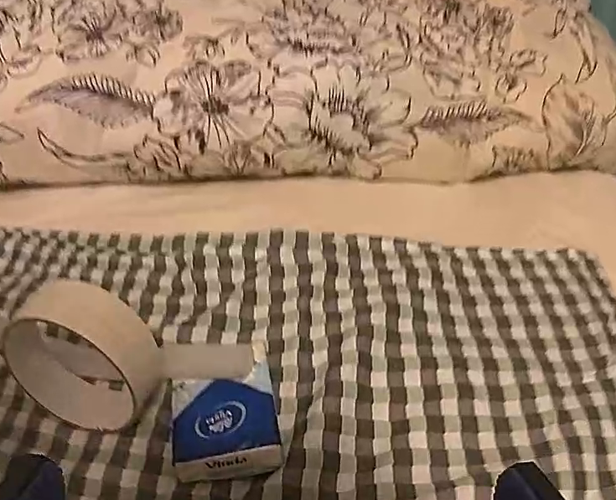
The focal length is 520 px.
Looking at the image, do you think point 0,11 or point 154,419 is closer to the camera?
point 154,419

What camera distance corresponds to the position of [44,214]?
432 millimetres

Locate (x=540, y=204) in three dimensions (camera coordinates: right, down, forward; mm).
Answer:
(226, -49, 469)

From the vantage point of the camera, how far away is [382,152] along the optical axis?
47.1 cm

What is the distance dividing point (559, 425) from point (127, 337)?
0.753 ft

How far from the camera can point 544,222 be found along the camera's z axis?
441 mm

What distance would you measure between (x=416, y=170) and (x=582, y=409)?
0.932 ft

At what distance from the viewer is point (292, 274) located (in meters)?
0.343

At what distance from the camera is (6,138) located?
0.424 meters

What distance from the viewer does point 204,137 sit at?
438 millimetres

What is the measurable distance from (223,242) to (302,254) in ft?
0.222

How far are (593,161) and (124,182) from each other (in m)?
0.507

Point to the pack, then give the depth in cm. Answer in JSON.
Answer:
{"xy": [228, 433], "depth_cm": 23.0}

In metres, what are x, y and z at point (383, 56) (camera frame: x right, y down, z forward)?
(0.072, -0.184, 0.463)

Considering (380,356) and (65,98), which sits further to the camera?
(65,98)

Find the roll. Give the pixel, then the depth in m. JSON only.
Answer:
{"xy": [82, 365], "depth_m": 0.283}

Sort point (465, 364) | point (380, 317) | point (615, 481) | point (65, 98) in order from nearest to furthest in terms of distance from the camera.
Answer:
point (615, 481), point (465, 364), point (380, 317), point (65, 98)

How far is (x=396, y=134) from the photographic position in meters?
0.463

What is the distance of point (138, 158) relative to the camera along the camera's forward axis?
44.3 centimetres
